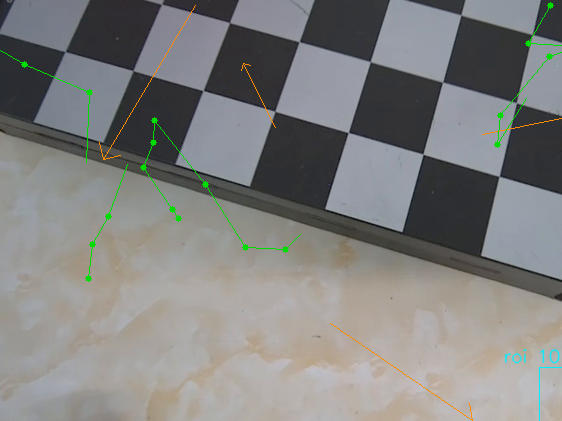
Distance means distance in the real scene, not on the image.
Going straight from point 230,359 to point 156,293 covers 5.1 cm.
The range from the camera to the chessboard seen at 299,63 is 21.5 cm.
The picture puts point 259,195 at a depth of 20.7 cm.
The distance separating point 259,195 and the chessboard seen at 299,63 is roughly 6.2 cm.
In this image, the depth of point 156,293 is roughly 24.0 cm.
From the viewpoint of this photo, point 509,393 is 18.1 cm away.
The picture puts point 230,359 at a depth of 22.1 cm.
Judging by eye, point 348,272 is 21.8 cm from the camera.
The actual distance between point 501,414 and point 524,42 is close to 16.9 cm.
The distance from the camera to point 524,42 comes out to 19.2 cm.
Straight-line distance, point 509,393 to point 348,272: 9.8 cm.
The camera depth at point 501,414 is 17.9 cm.
